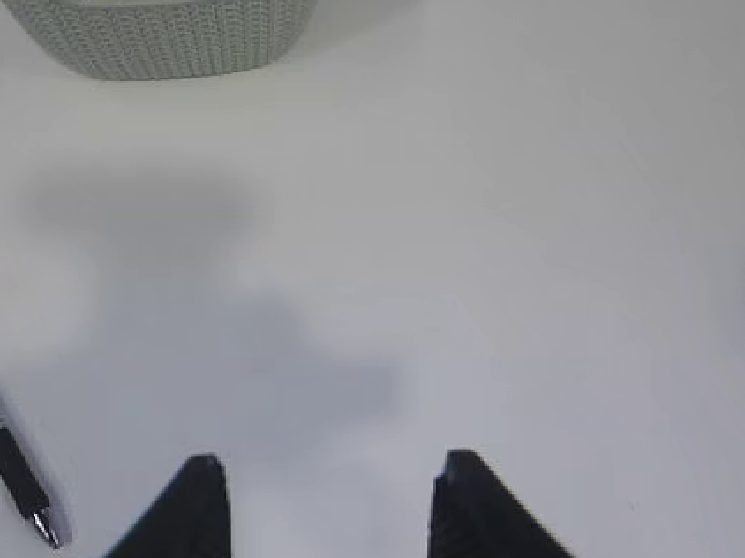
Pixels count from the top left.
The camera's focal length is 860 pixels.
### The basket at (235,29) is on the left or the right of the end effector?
Left

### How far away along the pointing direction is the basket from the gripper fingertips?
291 millimetres

